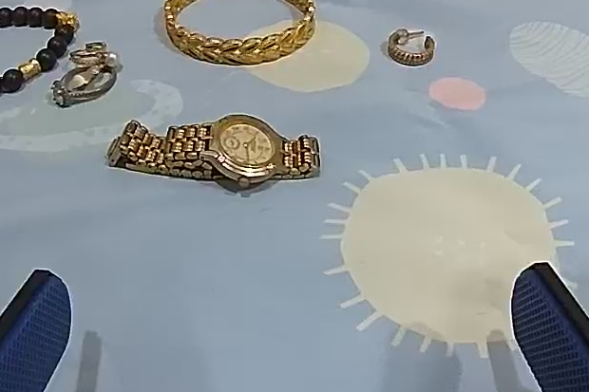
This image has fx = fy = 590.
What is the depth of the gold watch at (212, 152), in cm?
18.1
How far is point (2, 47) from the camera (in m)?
0.22
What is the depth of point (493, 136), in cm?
18.4
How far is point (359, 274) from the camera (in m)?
0.15
